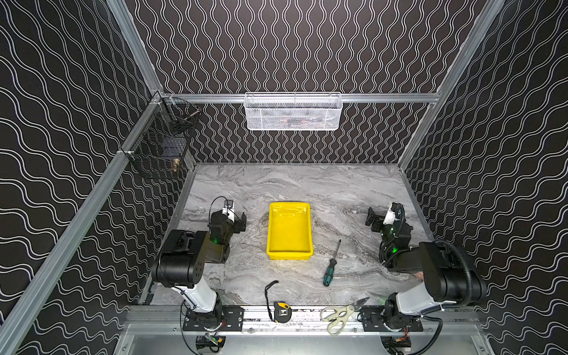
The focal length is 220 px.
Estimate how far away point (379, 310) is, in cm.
77.0
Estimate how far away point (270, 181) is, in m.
1.157
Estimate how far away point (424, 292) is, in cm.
53.5
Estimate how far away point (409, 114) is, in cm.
102.9
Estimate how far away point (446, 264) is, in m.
0.483
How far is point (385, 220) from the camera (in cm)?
82.2
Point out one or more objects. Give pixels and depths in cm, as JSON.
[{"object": "beige handled scissors", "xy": [336, 316], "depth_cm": 76.0}, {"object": "white wire mesh basket", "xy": [290, 106], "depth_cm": 60.6}, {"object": "black yellow tape measure", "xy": [282, 311], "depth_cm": 74.7}]
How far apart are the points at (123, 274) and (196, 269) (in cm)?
44.6
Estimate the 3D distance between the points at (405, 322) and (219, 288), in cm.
64.0
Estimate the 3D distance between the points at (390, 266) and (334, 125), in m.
0.575
